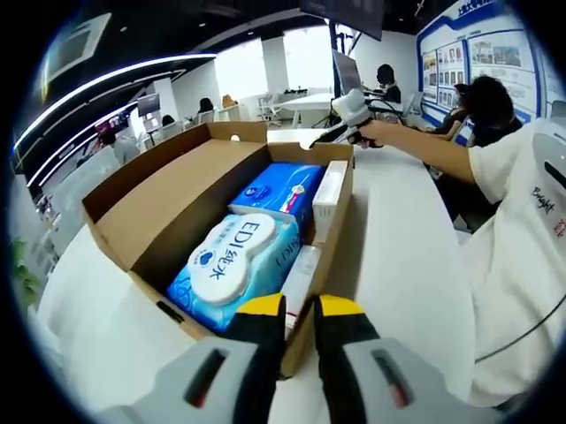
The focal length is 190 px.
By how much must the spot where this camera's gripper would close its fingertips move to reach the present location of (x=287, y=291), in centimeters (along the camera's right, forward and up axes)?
(-0.5, 3.7, -2.0)

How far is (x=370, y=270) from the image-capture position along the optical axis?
0.667 ft

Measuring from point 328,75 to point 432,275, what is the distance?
4800 millimetres

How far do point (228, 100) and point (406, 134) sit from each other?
4649 mm

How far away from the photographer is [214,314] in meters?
0.123

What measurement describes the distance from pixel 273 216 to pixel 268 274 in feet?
0.244

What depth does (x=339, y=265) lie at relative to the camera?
216mm

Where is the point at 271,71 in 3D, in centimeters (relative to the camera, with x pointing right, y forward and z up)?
(-61.5, 365.2, 364.5)

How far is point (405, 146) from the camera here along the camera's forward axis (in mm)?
360

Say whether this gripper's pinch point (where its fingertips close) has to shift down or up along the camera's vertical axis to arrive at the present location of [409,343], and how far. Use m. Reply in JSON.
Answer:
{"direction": "down", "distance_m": 0.078}

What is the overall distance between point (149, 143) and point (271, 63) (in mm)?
3457

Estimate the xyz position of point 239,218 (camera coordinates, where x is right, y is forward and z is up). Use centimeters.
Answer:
(-6.5, 20.5, -0.4)

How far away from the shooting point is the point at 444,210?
26.5 cm

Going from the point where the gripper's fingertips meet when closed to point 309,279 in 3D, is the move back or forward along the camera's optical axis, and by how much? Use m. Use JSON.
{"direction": "forward", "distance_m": 0.043}

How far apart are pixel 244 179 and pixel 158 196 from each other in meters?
0.131

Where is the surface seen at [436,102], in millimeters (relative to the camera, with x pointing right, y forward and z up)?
(2666, 2249, 2152)

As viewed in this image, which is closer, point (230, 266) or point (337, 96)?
point (230, 266)

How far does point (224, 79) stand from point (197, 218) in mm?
5571

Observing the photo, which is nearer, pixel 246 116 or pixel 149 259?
pixel 149 259

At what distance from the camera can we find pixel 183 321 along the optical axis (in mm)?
96

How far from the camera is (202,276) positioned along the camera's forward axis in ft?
0.466

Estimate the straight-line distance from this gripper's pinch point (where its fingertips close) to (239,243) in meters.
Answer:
0.074

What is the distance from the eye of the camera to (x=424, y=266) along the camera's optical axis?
0.630ft

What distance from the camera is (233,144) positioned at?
31.7 cm

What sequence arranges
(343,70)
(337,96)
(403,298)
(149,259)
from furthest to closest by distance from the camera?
(337,96) > (343,70) > (403,298) > (149,259)

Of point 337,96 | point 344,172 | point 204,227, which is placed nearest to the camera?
point 204,227

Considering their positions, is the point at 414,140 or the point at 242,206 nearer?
the point at 242,206
